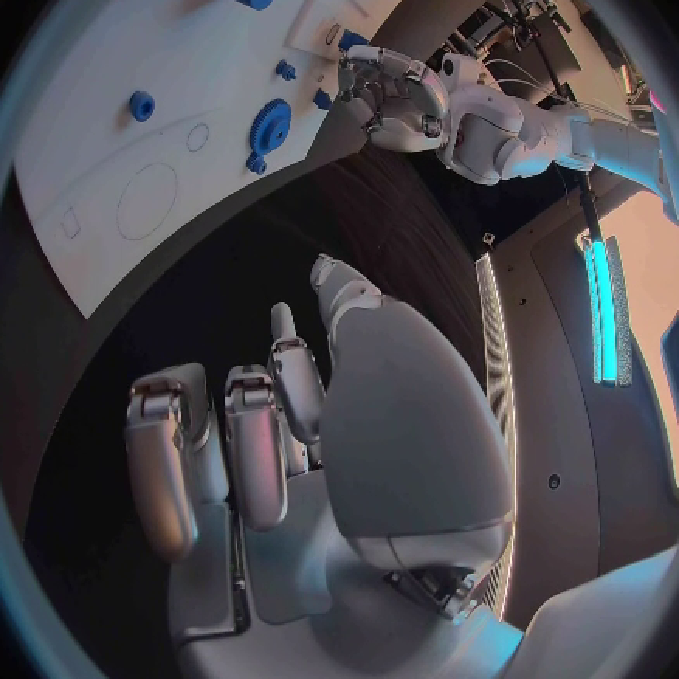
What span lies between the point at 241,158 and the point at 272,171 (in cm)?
10.1

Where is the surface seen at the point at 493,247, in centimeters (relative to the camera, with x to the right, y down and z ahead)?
(203.2, -99.4, 222.8)

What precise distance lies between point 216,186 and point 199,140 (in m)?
0.071

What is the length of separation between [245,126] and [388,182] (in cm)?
154.8

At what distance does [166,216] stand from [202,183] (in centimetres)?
4.7

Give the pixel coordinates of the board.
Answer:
(89, 206)

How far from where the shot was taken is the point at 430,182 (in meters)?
2.142

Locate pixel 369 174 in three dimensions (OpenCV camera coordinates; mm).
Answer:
(199, -893, 1243)

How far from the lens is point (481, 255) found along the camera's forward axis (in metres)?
2.346

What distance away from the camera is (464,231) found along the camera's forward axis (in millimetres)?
2289

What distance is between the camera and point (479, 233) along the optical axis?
7.308 ft

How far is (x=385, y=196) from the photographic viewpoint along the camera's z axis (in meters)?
1.305

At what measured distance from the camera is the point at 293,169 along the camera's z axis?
1.317 feet

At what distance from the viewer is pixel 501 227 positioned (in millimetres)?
2095

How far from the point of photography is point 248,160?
213 millimetres
